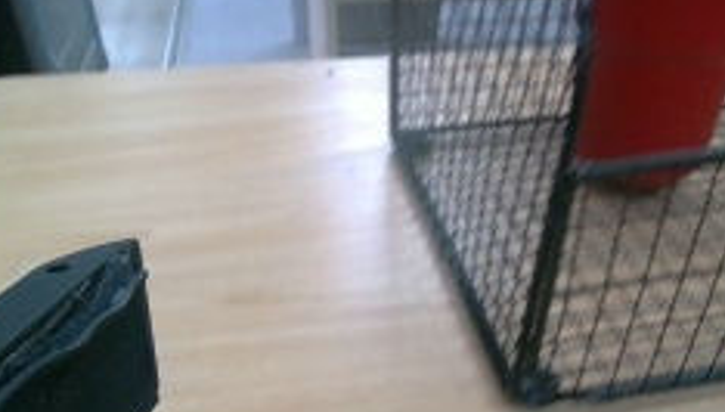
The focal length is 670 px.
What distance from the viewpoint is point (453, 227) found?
0.319 metres

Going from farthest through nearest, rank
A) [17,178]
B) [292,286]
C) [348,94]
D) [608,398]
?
[348,94] → [17,178] → [292,286] → [608,398]

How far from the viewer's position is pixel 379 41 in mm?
1731

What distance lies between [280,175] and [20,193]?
13.0 centimetres

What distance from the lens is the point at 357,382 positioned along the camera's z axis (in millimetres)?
242

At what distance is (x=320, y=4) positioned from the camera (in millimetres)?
1684

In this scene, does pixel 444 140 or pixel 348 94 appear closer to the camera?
pixel 444 140

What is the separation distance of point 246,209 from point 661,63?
20.4cm

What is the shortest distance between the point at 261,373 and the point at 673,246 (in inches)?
7.74

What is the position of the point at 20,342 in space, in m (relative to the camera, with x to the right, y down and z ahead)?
(-0.032, 0.013, 0.066)

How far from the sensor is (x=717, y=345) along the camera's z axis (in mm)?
249

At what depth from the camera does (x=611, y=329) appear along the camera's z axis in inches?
10.14

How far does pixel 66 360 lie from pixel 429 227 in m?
0.261

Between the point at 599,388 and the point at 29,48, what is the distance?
1.342 m

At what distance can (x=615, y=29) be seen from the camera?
29.2cm

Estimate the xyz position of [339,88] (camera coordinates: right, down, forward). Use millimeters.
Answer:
(-14, -77, 455)

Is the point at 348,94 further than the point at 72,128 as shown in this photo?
Yes

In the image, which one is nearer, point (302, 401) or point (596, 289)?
point (302, 401)

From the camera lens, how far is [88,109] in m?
0.430

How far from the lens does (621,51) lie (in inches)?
11.56

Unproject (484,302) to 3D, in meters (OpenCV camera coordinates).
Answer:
(0.051, 0.040, 0.274)

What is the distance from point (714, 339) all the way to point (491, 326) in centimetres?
8.8

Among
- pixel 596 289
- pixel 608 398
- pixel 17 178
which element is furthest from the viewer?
pixel 17 178
